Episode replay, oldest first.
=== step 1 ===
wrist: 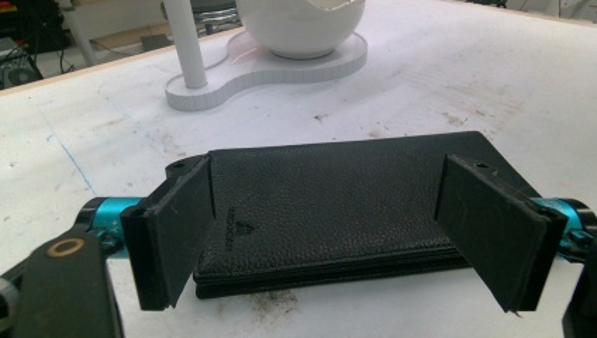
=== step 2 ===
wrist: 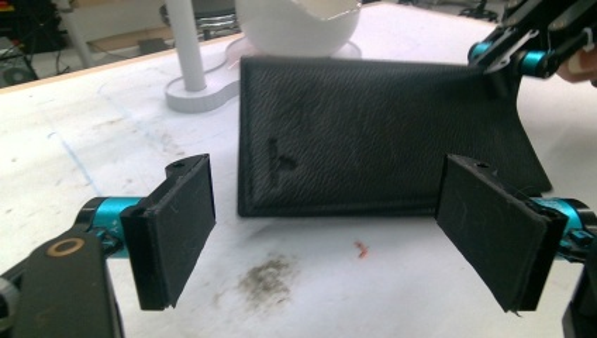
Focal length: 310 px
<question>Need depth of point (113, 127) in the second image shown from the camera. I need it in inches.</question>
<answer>Looks like 10.3 in.</answer>
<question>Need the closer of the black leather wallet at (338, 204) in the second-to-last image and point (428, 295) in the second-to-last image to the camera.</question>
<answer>I'd say point (428, 295) in the second-to-last image.</answer>
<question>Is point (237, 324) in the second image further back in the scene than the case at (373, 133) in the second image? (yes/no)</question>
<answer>no</answer>
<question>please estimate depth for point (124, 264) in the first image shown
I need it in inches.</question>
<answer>Point (124, 264) in the first image shown sits about 6.0 in away.</answer>
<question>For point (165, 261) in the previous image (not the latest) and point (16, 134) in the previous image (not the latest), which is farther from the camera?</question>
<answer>Farther: point (16, 134) in the previous image (not the latest)</answer>
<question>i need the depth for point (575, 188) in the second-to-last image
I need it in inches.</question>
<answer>About 7.8 in from the camera.</answer>
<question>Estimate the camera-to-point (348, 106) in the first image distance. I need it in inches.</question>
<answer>Looks like 11.1 in.</answer>
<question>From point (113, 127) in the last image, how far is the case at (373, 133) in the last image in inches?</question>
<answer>I get 8.6 in.</answer>
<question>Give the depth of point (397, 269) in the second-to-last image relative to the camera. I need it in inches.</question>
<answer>Somewhere near 5.9 in.</answer>
